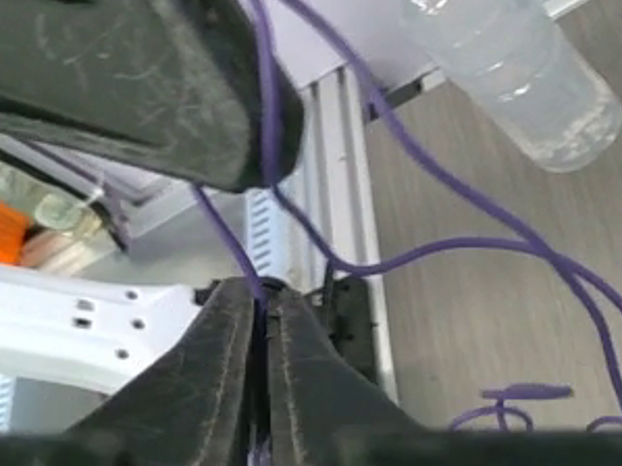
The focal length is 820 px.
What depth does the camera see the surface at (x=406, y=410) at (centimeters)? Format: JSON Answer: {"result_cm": 8.8}
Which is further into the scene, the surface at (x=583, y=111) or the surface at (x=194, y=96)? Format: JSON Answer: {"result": "surface at (x=583, y=111)"}
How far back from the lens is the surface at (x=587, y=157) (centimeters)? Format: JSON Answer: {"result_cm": 51.7}
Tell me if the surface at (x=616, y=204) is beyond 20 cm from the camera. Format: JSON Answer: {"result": true}
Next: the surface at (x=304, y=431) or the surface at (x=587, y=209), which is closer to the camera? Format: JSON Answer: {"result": "surface at (x=304, y=431)"}
